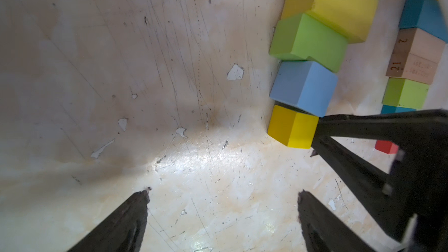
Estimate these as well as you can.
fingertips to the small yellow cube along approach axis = 4.2 centimeters
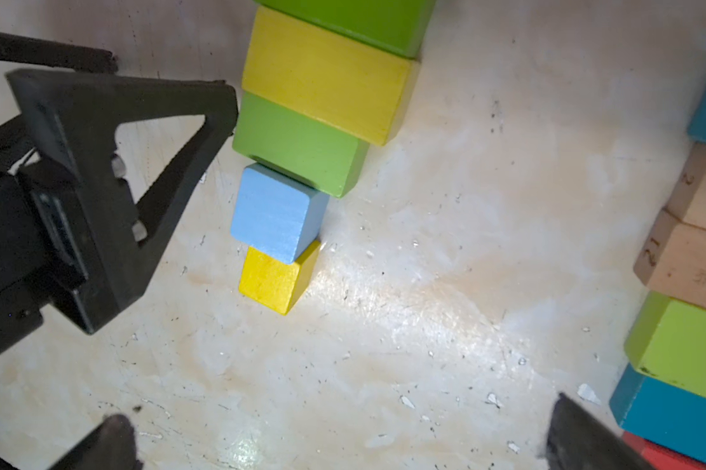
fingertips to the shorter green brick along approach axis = 9.4 centimeters
